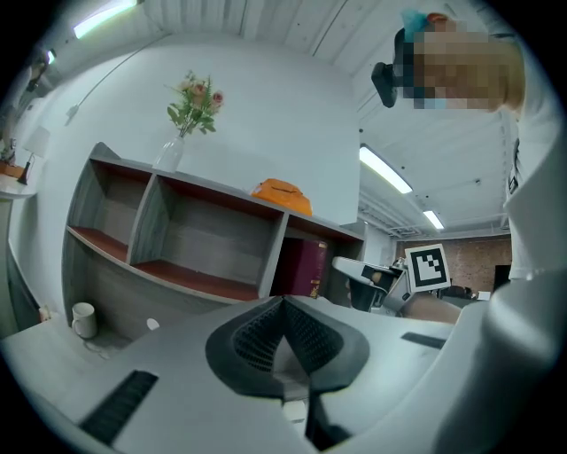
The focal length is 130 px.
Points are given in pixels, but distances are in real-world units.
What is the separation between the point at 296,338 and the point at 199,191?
33.4 centimetres

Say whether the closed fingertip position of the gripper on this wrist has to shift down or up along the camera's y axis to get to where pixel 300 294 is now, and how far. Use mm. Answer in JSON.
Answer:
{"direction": "down", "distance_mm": 94}

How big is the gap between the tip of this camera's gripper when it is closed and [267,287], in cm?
18.0

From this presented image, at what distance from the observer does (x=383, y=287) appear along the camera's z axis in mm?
169

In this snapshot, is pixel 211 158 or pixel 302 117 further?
pixel 302 117

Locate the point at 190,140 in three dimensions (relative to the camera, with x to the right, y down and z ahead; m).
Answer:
(-0.329, -0.305, 0.362)

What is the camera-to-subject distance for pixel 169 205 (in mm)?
305

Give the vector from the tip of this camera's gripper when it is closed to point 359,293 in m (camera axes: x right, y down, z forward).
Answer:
(0.123, 0.063, 0.091)

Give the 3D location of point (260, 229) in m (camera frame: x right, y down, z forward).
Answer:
(-0.071, 0.006, 0.405)

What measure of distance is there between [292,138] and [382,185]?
8.389 feet

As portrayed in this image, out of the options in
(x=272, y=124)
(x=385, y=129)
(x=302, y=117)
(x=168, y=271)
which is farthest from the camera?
(x=385, y=129)

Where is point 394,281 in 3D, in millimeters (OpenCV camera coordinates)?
(168, 82, 160)

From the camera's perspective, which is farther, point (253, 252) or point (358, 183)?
point (358, 183)

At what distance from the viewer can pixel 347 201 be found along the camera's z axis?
0.528m

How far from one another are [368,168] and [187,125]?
195.2cm

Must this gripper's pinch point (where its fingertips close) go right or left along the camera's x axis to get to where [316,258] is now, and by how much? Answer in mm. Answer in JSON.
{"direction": "right", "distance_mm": 62}

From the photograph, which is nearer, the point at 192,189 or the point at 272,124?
the point at 192,189

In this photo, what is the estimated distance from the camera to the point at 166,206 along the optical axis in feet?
0.964

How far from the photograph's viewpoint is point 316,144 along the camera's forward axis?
51.6cm

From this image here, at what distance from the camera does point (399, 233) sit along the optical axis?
3323 mm

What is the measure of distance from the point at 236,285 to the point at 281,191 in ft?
0.913

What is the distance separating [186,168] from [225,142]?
0.160 meters

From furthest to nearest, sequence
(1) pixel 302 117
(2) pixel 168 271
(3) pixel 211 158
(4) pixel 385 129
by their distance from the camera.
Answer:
(4) pixel 385 129
(1) pixel 302 117
(3) pixel 211 158
(2) pixel 168 271

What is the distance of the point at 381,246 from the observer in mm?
3390

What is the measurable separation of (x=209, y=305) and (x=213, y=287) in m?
0.125

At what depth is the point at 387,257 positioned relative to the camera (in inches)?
134.80

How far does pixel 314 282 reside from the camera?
10.56 inches
